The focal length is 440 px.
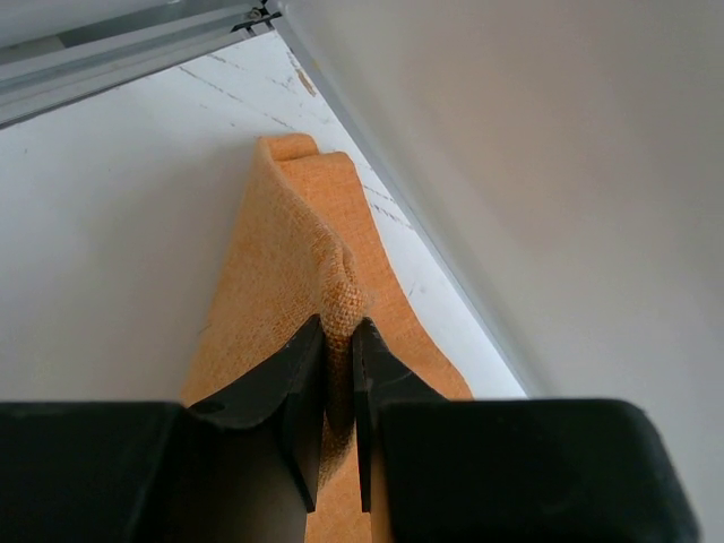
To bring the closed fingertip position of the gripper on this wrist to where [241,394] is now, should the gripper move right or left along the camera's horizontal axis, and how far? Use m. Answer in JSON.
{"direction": "left", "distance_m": 0.017}

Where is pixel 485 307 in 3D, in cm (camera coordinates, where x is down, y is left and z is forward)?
(3.6, -14.7, 54.0)

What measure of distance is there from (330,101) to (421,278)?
8.26 inches

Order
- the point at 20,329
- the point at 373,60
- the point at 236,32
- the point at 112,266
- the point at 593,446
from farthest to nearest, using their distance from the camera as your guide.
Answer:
the point at 373,60 → the point at 236,32 → the point at 112,266 → the point at 20,329 → the point at 593,446

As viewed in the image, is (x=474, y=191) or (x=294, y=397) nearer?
(x=294, y=397)

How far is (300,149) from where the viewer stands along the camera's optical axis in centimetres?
39.2

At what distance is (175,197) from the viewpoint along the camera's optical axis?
0.33 metres

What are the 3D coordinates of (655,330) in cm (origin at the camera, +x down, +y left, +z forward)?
(5.4, -29.7, 44.7)

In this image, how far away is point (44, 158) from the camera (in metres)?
0.28

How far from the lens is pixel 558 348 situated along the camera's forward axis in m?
0.53

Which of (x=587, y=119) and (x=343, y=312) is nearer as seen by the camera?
(x=343, y=312)

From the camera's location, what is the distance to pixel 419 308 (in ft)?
1.53

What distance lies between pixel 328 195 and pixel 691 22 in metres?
0.29

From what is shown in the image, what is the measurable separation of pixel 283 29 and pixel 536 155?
281 millimetres

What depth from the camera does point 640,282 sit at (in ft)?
1.39

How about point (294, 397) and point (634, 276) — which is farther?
point (634, 276)

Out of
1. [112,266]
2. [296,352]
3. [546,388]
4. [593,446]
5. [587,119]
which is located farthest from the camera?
[546,388]

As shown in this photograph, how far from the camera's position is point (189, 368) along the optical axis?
298 mm

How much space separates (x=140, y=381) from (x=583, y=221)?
395 millimetres

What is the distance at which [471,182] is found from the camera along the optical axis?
458 mm

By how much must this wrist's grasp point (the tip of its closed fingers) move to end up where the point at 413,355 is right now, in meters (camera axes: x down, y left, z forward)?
(0.054, -0.050, 0.251)

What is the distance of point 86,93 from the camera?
0.996 ft

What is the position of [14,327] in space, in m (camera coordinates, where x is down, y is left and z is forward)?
(0.028, 0.196, 0.244)

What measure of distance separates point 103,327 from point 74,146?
0.12 meters

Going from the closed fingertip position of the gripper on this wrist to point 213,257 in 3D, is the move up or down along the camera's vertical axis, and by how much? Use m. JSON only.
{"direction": "up", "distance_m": 0.032}

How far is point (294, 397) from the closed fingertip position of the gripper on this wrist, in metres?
0.07

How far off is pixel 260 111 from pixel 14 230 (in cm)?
21.7
